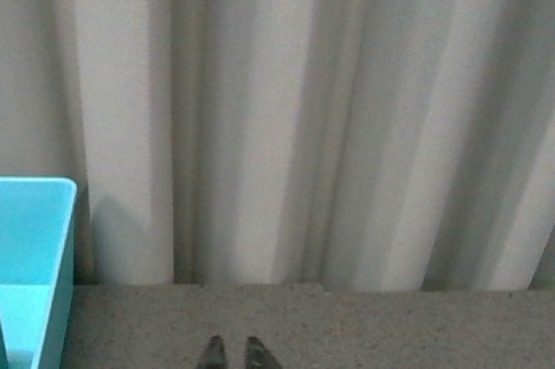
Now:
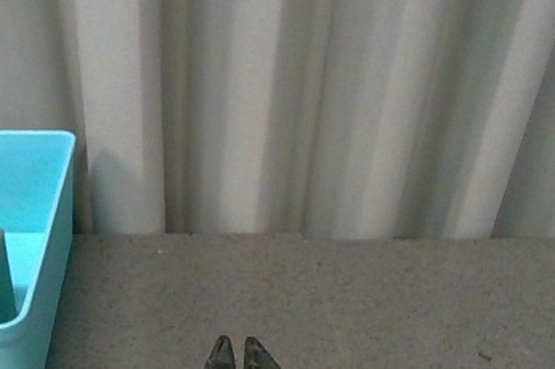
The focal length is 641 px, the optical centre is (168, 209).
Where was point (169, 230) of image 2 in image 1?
[178, 280]
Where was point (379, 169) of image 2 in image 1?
[408, 217]
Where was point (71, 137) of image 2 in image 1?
[72, 185]
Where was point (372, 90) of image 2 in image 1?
[404, 133]
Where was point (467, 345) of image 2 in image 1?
out of view
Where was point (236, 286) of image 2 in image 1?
hidden
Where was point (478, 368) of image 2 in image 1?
out of view
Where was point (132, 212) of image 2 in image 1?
[138, 261]
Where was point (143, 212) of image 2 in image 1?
[150, 261]
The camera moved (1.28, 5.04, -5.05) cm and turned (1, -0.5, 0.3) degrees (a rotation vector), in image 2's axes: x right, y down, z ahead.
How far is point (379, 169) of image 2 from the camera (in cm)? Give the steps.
In image 1: (408, 217)
Lens distortion: small
Without the rotation = (408, 217) rotated by (-1, 0.5, -0.3) degrees = (415, 227)
Disparity in y = 227 - 169 = 58 px
Pixels from centre = 227 - 209 = 18 px
Depth = (focal length × move down - pixels from centre × move ahead) / disparity = (641 × 5.04 - 18 × (-5.05)) / 58 = (3230.64 - (-90.9)) / 58 = 3321.54 / 58 = 57.3 cm
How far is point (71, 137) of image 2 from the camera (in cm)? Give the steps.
In image 1: (72, 185)
Lens distortion: small
Without the rotation = (72, 185) rotated by (-1, 0.5, -0.3) degrees = (78, 197)
Disparity in y = 197 - 137 = 60 px
Pixels from centre = 197 - 209 = -12 px
Depth = (focal length × move down - pixels from centre × move ahead) / disparity = (641 × 5.04 - (-12) × (-5.05)) / 60 = (3230.64 - 60.6) / 60 = 3170.04 / 60 = 52.8 cm
